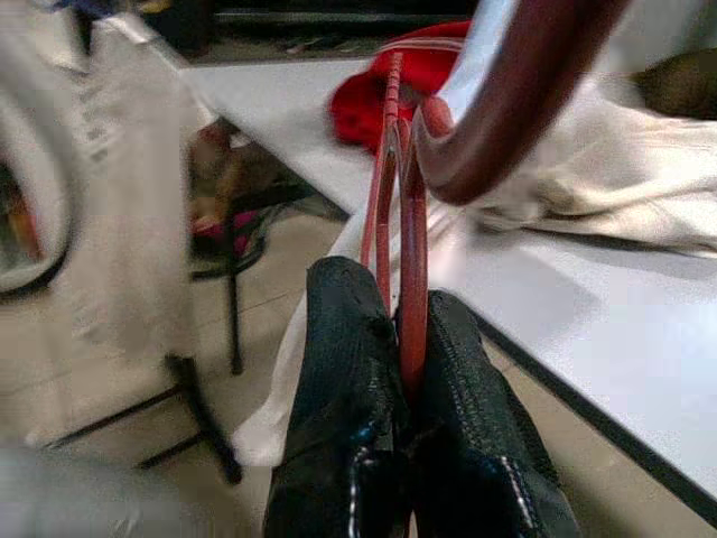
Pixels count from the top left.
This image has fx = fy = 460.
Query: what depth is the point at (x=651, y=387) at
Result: Roughly 25.9 cm.
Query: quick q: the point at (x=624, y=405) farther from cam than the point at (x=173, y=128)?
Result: No.
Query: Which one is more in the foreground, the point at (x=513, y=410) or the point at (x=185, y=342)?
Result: The point at (x=513, y=410).
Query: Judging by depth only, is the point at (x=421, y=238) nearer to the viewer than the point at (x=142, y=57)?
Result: Yes.
